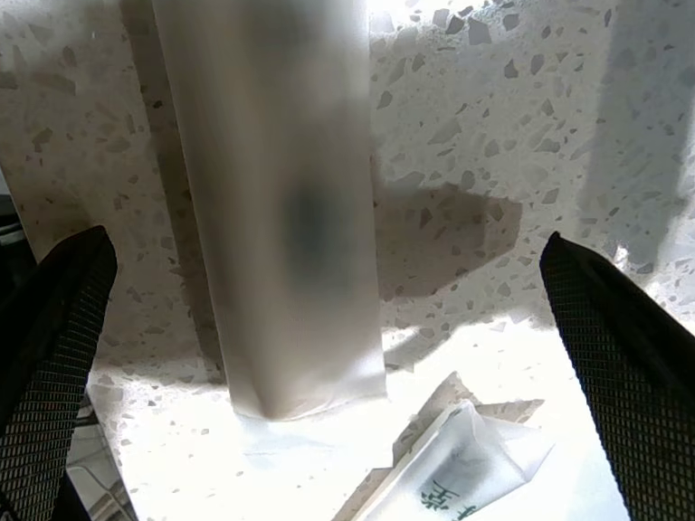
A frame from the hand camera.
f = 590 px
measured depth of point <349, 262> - 13.7 cm
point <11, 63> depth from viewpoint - 10.3 cm
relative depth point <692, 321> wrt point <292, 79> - 5.2 cm
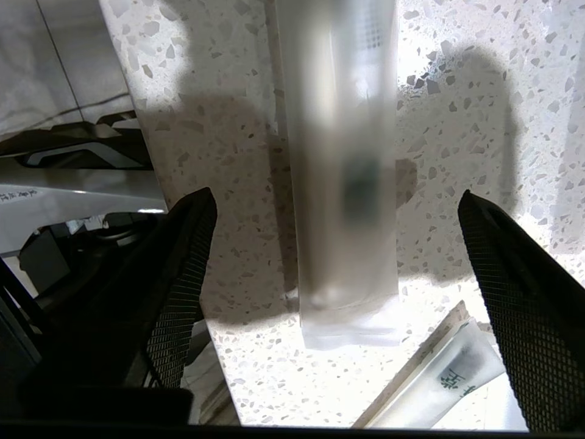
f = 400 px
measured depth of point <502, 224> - 10.0 cm
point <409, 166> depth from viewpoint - 14.2 cm
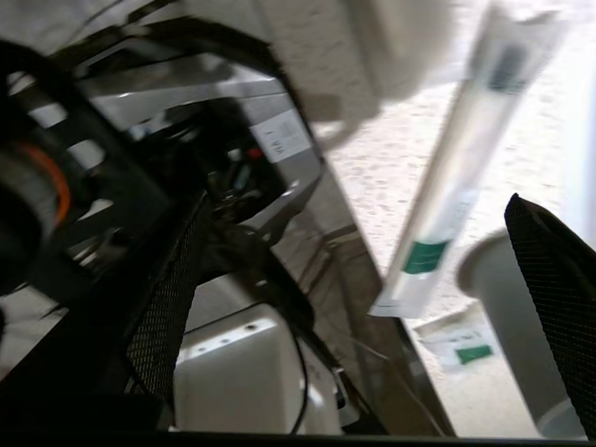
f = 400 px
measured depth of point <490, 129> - 21.5 cm
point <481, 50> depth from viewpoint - 19.1 cm
